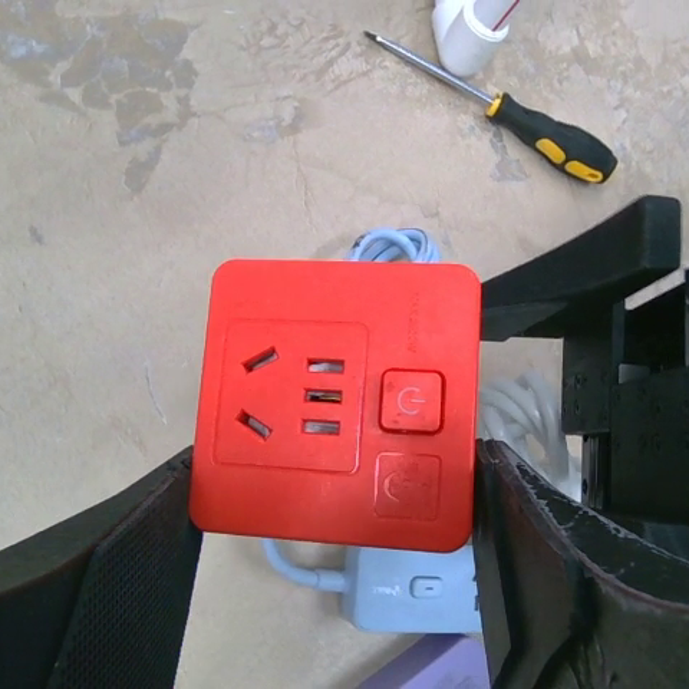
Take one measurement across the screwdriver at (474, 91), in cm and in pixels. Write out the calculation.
Physical span ≈ 18.5 cm
Edge pixels: (381, 36), (610, 173)
Span in the image = √((610 - 381)² + (173 - 36)²) = 267 px
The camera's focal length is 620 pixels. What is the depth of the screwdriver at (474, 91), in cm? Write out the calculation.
Distance from the camera = focal length · physical span / span in the image = 620 · 18.5 / 267 = 43.0 cm
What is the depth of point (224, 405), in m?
0.123
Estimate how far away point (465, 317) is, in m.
0.122
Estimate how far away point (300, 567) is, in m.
0.314
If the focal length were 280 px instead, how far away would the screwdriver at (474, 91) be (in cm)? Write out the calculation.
Distance from the camera = focal length · physical span / span in the image = 280 · 18.5 / 267 = 19.4 cm
